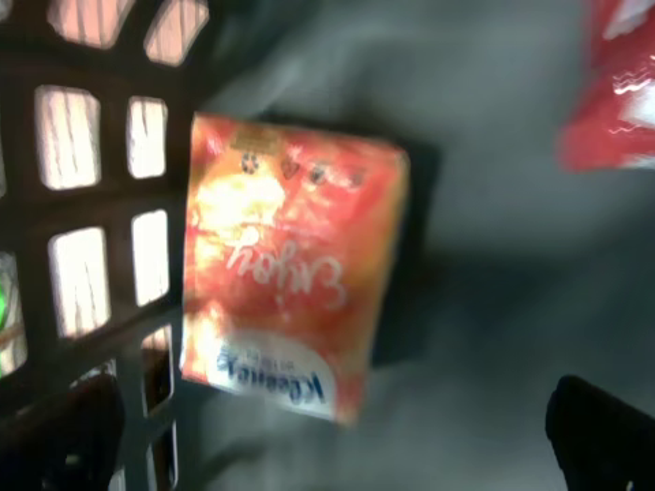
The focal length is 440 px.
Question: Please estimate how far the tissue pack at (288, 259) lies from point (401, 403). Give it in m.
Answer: 0.068 m

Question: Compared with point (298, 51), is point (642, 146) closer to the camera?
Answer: yes

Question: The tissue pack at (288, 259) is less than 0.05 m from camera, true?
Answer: no

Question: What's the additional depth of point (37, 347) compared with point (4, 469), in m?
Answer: 0.026 m

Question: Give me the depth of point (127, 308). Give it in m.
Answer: 0.119 m

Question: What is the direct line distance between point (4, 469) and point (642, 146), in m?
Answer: 0.137 m

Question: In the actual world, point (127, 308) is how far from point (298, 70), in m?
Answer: 0.080 m

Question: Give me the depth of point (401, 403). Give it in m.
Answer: 0.141 m

